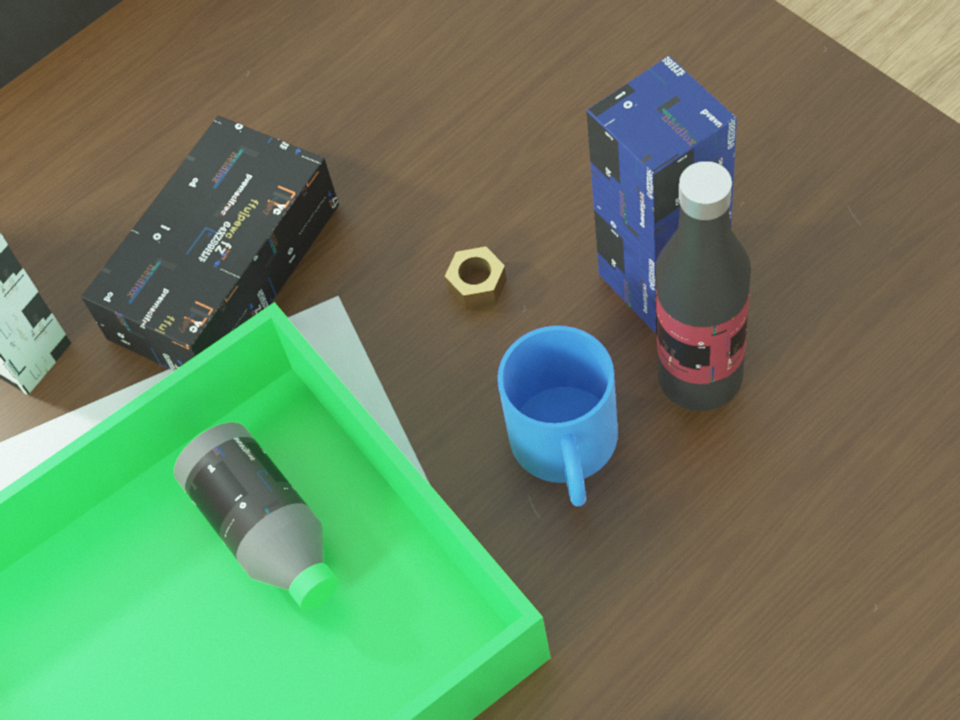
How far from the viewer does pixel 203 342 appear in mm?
1138

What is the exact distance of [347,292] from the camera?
1.208 meters

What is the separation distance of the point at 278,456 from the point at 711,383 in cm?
30.9

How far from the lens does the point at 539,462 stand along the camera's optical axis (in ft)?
3.581

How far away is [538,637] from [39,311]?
43.8 centimetres

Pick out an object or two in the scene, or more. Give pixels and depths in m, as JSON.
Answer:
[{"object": "nut", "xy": [471, 265], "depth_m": 1.197}, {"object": "bottle", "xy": [256, 512], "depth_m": 1.055}]

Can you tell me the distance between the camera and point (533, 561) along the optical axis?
42.71 inches

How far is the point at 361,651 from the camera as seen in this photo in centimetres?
106.2

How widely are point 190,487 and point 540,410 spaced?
0.816 ft

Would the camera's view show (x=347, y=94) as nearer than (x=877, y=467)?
No

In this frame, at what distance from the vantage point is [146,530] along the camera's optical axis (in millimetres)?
1123

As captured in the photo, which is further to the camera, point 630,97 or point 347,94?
point 347,94

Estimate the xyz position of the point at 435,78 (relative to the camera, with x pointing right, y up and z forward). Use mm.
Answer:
(-36, 228, 1301)

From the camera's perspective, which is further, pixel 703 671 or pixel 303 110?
pixel 303 110

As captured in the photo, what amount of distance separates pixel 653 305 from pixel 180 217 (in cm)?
35.2

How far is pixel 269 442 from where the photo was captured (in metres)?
1.147

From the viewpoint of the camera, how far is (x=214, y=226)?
1.173 m

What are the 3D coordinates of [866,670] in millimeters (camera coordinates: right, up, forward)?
(246, -198, 1024)
